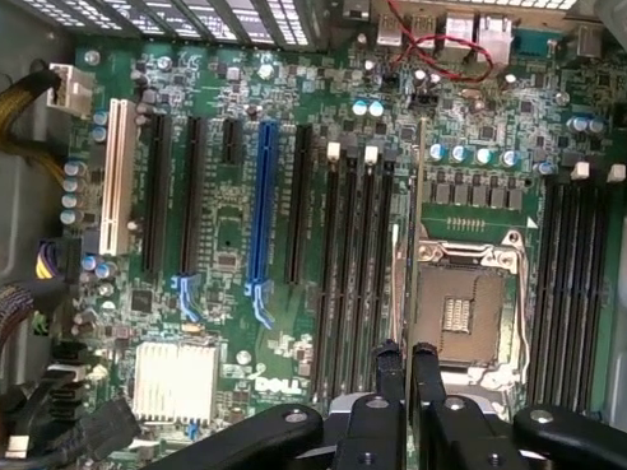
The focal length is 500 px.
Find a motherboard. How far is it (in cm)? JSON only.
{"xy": [279, 213], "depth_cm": 28.7}
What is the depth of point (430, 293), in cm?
28.7
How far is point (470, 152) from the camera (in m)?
0.286
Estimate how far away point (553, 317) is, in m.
0.285
